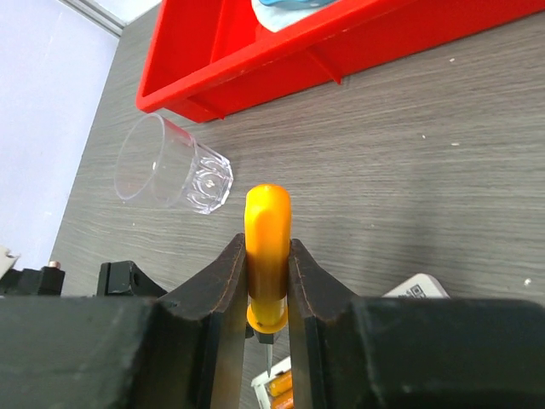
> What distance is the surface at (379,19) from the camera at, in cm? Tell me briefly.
From the viewpoint of this photo, the surface at (379,19) is 20.7 cm away.
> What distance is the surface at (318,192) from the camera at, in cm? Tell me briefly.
From the viewpoint of this photo, the surface at (318,192) is 27.1 cm away.
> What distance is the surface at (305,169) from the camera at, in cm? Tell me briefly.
From the viewpoint of this photo, the surface at (305,169) is 28.7 cm away.
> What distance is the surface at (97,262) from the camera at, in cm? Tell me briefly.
From the viewpoint of this photo, the surface at (97,262) is 49.4 cm away.
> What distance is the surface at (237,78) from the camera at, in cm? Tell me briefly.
From the viewpoint of this photo, the surface at (237,78) is 28.9 cm away.
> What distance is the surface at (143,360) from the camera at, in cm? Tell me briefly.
From the viewpoint of this photo, the surface at (143,360) is 3.5 cm away.
